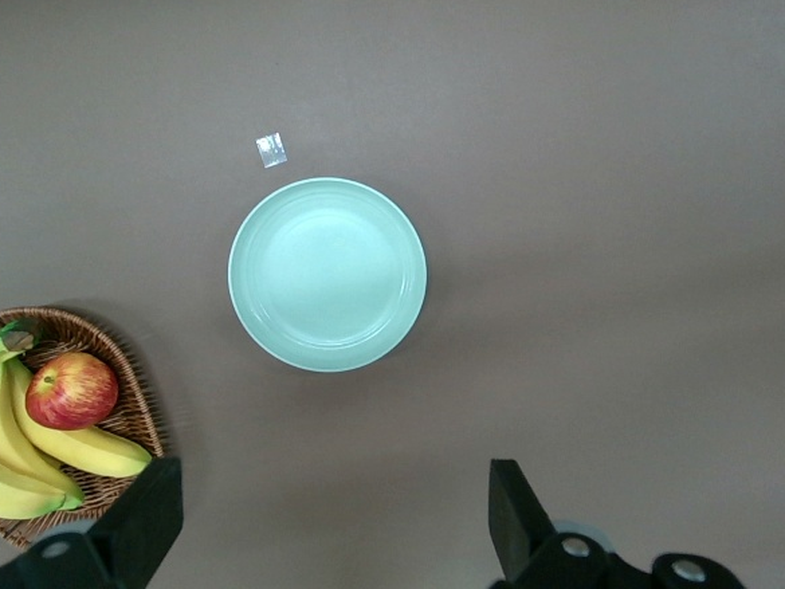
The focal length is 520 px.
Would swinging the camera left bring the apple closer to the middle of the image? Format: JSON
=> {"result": "yes"}
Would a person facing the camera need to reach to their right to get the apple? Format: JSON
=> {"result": "yes"}
